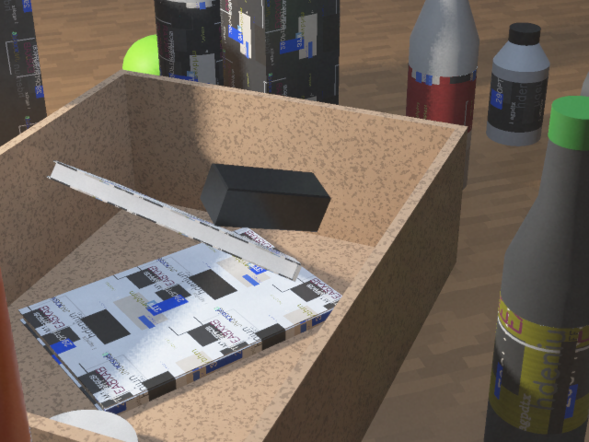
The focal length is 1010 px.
How do pixel x=362, y=72 and the book near x=177, y=220 compare, which is closer to the camera?
=> The book near x=177, y=220 is the nearer one.
Guess how far the bottle near x=518, y=88 is from the lens. Roughly is fine.
=> The depth is 0.97 m.
How far is the block near x=264, y=198 from me, looking through this camera? Roughly is fine.
=> Depth: 0.66 m.
For this image, determine the depth of pixel x=431, y=296. Roughly is fine.
=> Its depth is about 0.75 m.
Not the pixel distance, the real one: how far is the bottle near x=518, y=88 from the book near x=177, y=220? Roughly is fine.
=> Close to 0.51 m.
Please compute the straight-line distance between the block near x=264, y=198 and pixel x=408, y=245. Roughly is fine.
=> They're about 0.10 m apart.
How far does the camera sit from pixel x=167, y=386? Roughly is fine.
=> Somewhere near 0.67 m.
If you stretched a string from pixel x=431, y=296 straight to pixel x=167, y=386, how long would it be? Roughly is fine.
=> Estimated: 0.21 m.
